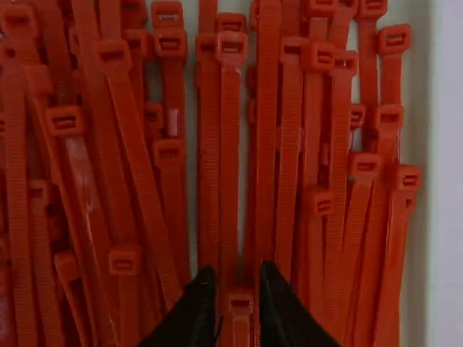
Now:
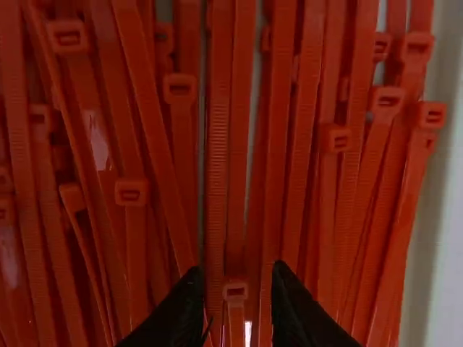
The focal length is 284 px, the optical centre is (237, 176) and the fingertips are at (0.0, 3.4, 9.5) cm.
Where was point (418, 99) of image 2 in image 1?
[394, 163]
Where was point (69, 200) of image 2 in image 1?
[64, 271]
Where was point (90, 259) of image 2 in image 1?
[82, 328]
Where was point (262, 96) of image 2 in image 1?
[250, 164]
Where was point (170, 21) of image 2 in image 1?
[160, 101]
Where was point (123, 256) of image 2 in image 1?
[116, 323]
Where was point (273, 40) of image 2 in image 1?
[258, 112]
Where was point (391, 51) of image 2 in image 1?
[366, 120]
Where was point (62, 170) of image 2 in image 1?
[58, 240]
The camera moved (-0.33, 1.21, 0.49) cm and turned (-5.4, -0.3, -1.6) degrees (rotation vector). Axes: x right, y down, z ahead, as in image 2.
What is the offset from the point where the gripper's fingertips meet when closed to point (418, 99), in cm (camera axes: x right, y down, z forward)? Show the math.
Same point in image 1: (394, 163)
Lens distortion: small
Corrected for the turn = (394, 163) rotated by (5.4, 0.3, 1.6) degrees = (398, 140)
Disparity in y = 140 - 99 = 41 px
Pixels from centre = 140 - 176 = -36 px
Depth = (focal length · move down - pixels from centre · move ahead) / disparity = (284 · 1.21 - (-36) · 0.49) / 41 = (343.64 - (-17.64)) / 41 = 361.28 / 41 = 8.8 cm
Right of the camera = (x - centre x) · depth / focal length = (418 - 237) · 8.8 / 284 = 5.6 cm
Down from the camera = (y - centre y) · depth / focal length = (99 - 176) · 8.8 / 284 = -2.4 cm
Offset = (right, down, depth) - fingertips = (5.6, -2.4, 8.8) - (0.0, 3.4, 9.5) = (5.6, -5.8, -0.7) cm
Between the fingers? no
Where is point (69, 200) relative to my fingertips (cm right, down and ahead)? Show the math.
Same point in image 1: (64, 271)
Lens distortion: small
Corrected for the turn = (64, 271) rotated by (5.4, 0.3, 1.6) degrees = (68, 237)
Disparity in y = 237 - 200 = 37 px
Pixels from centre = 237 - 176 = 61 px
Depth = (focal length · move down - pixels from centre · move ahead) / disparity = (284 · 1.21 - 61 · 0.49) / 37 = (343.64 - 29.89) / 37 = 313.75 / 37 = 8.5 cm
Right of the camera = (x - centre x) · depth / focal length = (69 - 237) · 8.5 / 284 = -5.0 cm
Down from the camera = (y - centre y) · depth / focal length = (200 - 176) · 8.5 / 284 = 0.7 cm
Offset = (right, down, depth) - fingertips = (-5.0, 0.7, 8.5) - (0.0, 3.4, 9.5) = (-5.0, -2.7, -1.0) cm
Between the fingers? no
